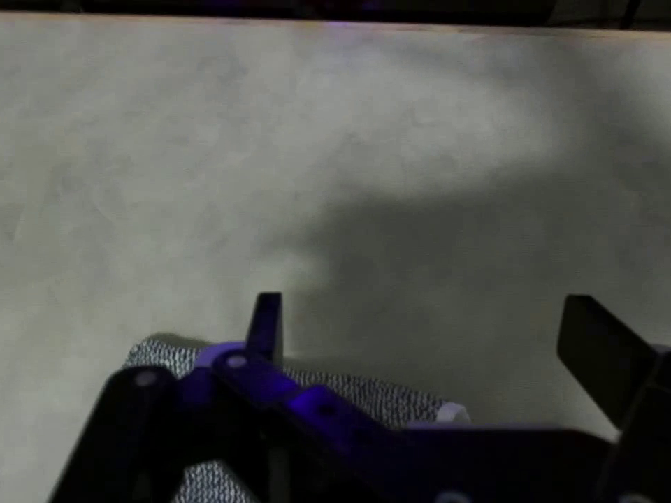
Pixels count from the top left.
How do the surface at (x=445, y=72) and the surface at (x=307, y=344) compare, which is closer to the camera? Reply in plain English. The surface at (x=307, y=344) is the nearer one.
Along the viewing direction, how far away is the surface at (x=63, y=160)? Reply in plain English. I'd estimate 40.9 centimeters.
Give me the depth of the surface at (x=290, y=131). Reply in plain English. The surface at (x=290, y=131) sits about 38.4 centimeters away.
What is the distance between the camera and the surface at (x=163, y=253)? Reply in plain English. The camera is 35.9 centimeters from the surface at (x=163, y=253).
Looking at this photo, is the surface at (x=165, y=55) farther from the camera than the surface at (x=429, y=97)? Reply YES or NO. YES
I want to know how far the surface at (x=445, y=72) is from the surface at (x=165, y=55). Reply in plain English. Approximately 23.6 centimeters.
